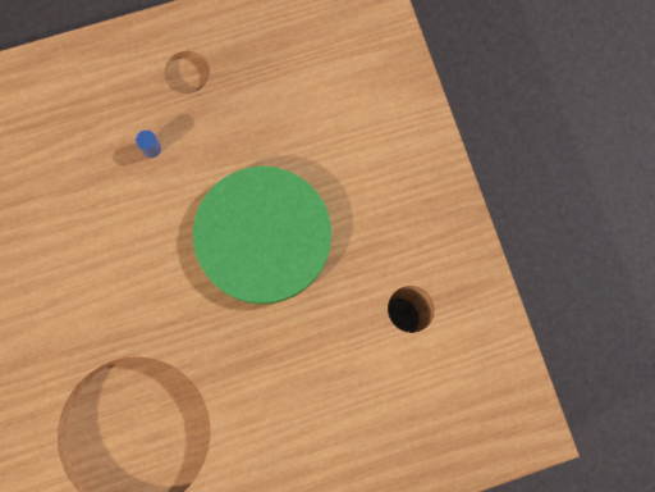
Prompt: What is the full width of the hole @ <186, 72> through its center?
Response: 1.5 cm

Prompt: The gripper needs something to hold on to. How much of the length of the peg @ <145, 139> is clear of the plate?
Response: 1.0 cm

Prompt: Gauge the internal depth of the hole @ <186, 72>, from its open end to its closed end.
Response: 0.4 cm

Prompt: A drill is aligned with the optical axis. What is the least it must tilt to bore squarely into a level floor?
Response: 10 deg

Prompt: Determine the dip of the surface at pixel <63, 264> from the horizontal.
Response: 0 deg

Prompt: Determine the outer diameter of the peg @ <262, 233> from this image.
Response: 4.4 cm

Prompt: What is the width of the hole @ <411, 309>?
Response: 1.5 cm

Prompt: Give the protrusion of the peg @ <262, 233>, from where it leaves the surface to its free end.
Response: 0.6 cm

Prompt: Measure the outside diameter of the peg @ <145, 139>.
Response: 0.6 cm

